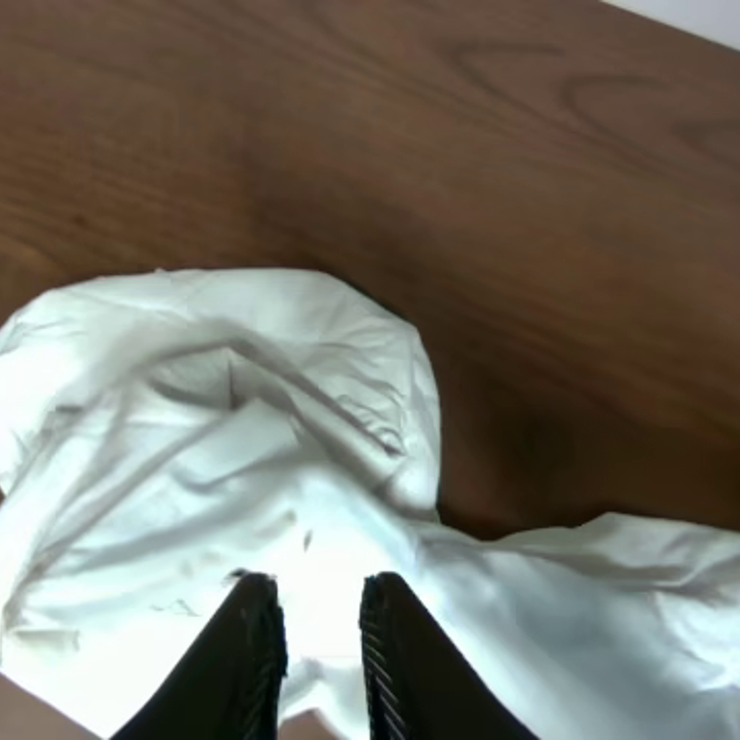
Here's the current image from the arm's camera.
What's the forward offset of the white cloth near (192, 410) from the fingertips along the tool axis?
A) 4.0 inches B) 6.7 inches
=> B)
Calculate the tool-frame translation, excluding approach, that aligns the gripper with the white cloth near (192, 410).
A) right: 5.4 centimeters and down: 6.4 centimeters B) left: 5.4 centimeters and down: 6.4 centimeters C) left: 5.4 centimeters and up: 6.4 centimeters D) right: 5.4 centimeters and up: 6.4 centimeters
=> B)
